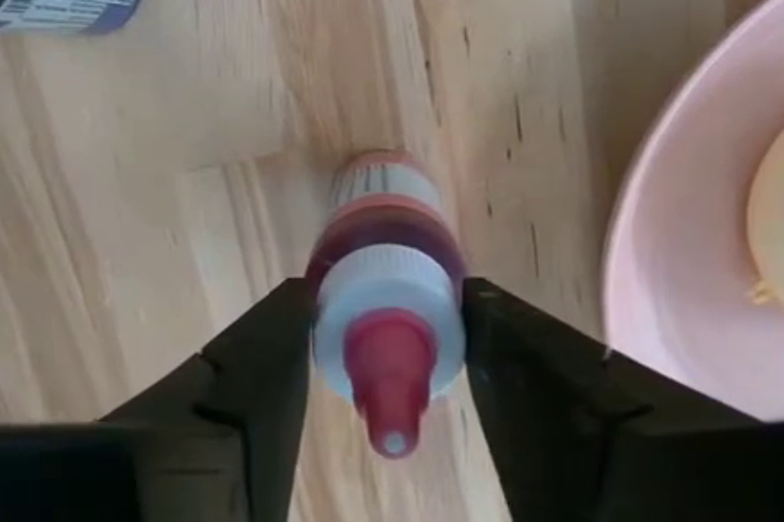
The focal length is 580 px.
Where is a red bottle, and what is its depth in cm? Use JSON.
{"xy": [388, 268], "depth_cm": 9.7}
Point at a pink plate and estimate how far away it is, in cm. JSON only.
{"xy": [734, 348], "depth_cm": 18.6}
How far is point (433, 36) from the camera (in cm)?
17.7
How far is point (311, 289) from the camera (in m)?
0.107
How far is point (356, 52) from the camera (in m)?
0.179
